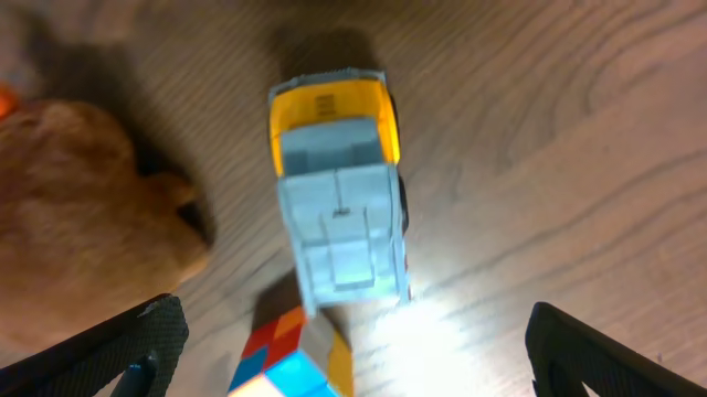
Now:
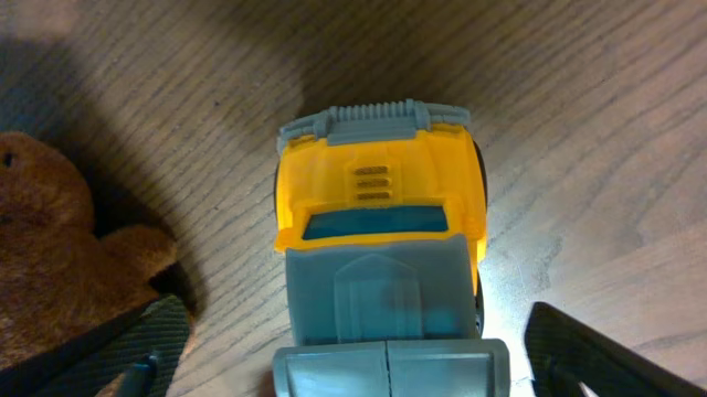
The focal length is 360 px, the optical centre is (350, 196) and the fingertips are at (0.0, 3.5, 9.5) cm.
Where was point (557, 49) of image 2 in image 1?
[439, 39]
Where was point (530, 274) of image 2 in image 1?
[445, 190]
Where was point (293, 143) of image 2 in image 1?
[278, 93]
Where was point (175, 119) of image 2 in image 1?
[195, 95]
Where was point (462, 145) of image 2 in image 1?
[376, 86]
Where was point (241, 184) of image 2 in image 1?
[242, 139]
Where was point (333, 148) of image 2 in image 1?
[303, 89]
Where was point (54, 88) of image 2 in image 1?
[112, 78]
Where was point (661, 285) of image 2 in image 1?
[529, 194]
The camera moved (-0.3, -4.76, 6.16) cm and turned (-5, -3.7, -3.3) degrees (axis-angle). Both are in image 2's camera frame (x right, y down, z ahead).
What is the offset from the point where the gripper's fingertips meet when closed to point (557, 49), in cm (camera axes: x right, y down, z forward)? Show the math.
Same point in image 1: (439, 39)
Lens distortion: small
With the camera's turn undone = (439, 39) rotated by (5, 3.7, 3.3) degrees = (479, 3)
Shift in x = 479 - 557 = -78 px
Pixels from centre = 479 - 350 = 129 px
Depth = (focal length * move right - pixels from centre * move ahead) / shift = (360 * (-0.3) - 129 * 6.16) / (-78) = (-108 - 794.64) / (-78) = -902.64 / (-78) = 11.6 cm
Right of the camera = (x - centre x) * depth / focal length = (557 - 350) * 11.6 / 360 = 6.7 cm
Down from the camera = (y - centre y) * depth / focal length = (49 - 196) * 11.6 / 360 = -4.7 cm
From the fingertips = (right, down, depth) - fingertips = (6.7, -4.7, 11.6) - (0.0, 3.5, 9.5) = (6.7, -8.2, 2.1) cm
Between the fingers? no
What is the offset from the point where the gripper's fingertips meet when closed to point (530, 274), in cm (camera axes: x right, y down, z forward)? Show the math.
Same point in image 1: (445, 190)
Lens distortion: small
With the camera's turn undone = (445, 190) rotated by (5, 3.7, 3.3) degrees = (472, 164)
Shift in y = 164 - 274 = -110 px
Pixels from centre = 164 - 196 = -32 px
Depth = (focal length * move down - pixels from centre * move ahead) / shift = (360 * (-4.76) - (-32) * 6.16) / (-110) = (-1713.6 - (-197.12)) / (-110) = -1516.48 / (-110) = 13.8 cm
Right of the camera = (x - centre x) * depth / focal length = (530 - 350) * 13.8 / 360 = 6.9 cm
Down from the camera = (y - centre y) * depth / focal length = (274 - 196) * 13.8 / 360 = 3.0 cm
From the fingertips = (right, down, depth) - fingertips = (6.9, 3.0, 13.8) - (0.0, 3.5, 9.5) = (6.9, -0.5, 4.3) cm
Between the fingers? no
